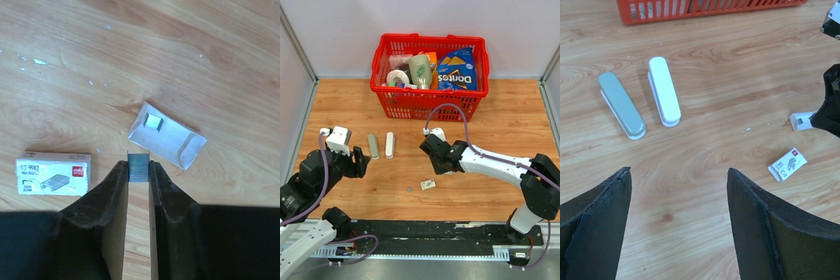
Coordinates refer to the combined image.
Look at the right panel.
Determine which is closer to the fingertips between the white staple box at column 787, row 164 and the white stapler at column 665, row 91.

white stapler

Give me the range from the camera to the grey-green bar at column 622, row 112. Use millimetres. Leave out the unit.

365

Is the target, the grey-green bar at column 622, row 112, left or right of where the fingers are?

left

